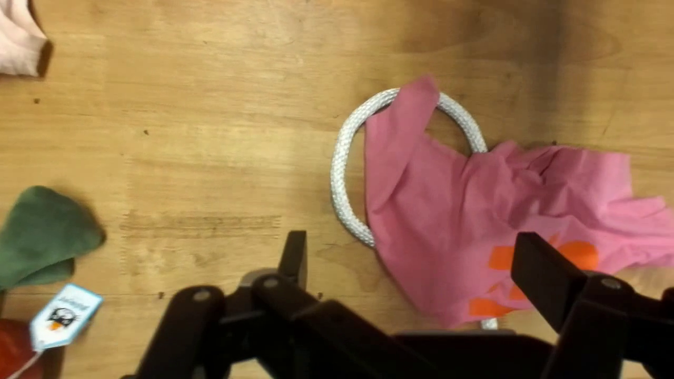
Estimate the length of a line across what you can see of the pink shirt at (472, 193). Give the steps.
Physical size ≈ 25.8 cm
Opposite edges: (348, 230), (613, 153)
Apparent size = √((613 − 348)² + (230 − 153)²) = 276 px
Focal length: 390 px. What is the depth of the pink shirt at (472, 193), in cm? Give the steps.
Depth = focal length × physical size / apparent size = 390 × 25.8 / 276 = 36.5 cm
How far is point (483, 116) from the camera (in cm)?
36.8
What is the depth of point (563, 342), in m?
0.083
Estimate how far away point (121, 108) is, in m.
0.338
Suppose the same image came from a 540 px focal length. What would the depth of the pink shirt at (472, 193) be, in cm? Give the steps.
Depth = focal length × physical size / apparent size = 540 × 25.8 / 276 = 50.5 cm
